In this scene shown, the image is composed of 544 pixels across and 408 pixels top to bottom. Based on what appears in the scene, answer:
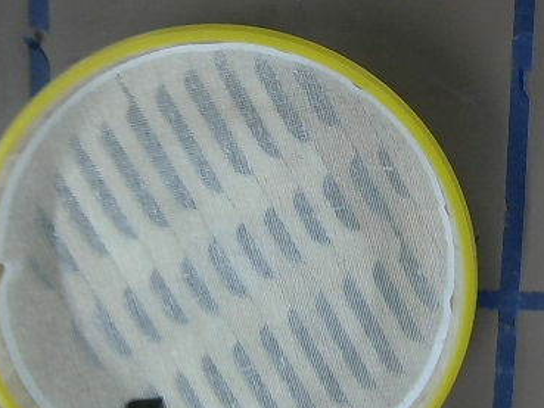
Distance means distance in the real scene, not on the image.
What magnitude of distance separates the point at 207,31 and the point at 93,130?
0.075m

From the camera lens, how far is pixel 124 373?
1.133 ft

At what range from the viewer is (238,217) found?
1.078 ft

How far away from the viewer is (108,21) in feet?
1.109

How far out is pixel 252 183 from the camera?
0.325 meters

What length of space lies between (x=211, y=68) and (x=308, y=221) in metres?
0.085

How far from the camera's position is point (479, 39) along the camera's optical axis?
327mm

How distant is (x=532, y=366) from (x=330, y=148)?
0.528 feet

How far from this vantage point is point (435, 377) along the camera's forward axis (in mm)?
309

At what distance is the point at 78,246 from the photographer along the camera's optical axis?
13.18 inches

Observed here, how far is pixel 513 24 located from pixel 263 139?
135mm

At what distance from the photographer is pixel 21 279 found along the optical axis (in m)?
0.333

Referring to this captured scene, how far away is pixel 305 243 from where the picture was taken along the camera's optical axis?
12.94 inches

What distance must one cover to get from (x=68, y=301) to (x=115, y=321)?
0.080 ft

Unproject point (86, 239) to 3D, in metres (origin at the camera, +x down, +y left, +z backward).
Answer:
(0.017, 0.088, -0.334)

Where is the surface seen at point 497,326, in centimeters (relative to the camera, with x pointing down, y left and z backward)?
(6.4, -11.7, -35.4)

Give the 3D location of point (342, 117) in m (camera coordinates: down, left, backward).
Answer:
(-0.040, -0.032, -0.312)

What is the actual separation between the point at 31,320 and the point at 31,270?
0.023 metres

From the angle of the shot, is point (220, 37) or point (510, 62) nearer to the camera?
point (220, 37)

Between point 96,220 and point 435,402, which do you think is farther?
point 96,220
